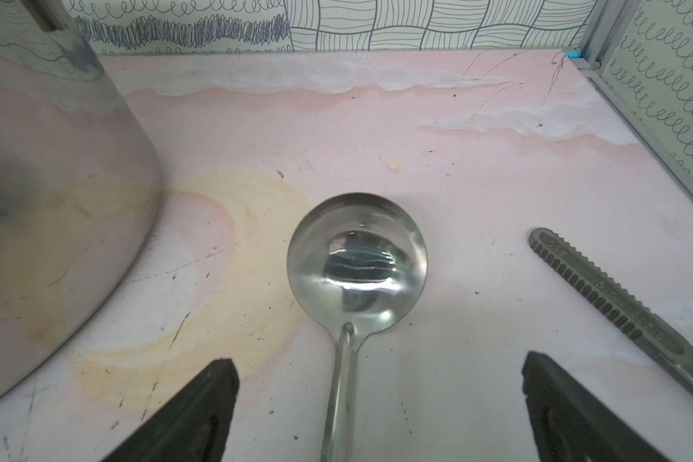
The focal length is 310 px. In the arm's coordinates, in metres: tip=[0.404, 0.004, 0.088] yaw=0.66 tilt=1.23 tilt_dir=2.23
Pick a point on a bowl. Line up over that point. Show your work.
Bowl: at (358, 262)
Going straight down, the gripper lands at: (374, 423)
Offset right in the picture ≈ -0.010 m
Offset up in the picture ≈ 0.061 m
Picture right, in the arm's axes = (cos(yaw), sin(yaw)) = (cos(0.66), sin(0.66)) = (0.790, 0.613)
Picture up, in the arm's axes = (-sin(yaw), cos(yaw)) = (-0.613, 0.790)
Move = offset right × picture right + offset up × picture up = -0.010 × (0.790, 0.613) + 0.061 × (-0.613, 0.790) = (-0.045, 0.042) m
New position = tip + move = (0.404, 0.004) + (-0.045, 0.042) = (0.359, 0.046) m
Distance to move = √((-0.045)² + 0.042²) = 0.062 m
Lined up before moving (within 0.02 m)? 0.062 ≥ 0.02, so no
